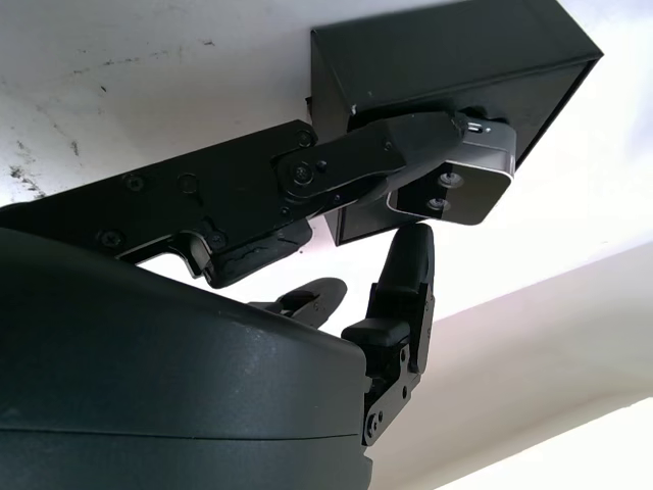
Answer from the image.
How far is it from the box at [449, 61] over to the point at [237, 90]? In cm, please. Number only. 7.0
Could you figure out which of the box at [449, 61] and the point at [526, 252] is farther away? point at [526, 252]
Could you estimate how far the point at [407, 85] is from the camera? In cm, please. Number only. 11.3
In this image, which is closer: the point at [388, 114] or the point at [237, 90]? point at [388, 114]
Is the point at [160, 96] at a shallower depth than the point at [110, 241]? No
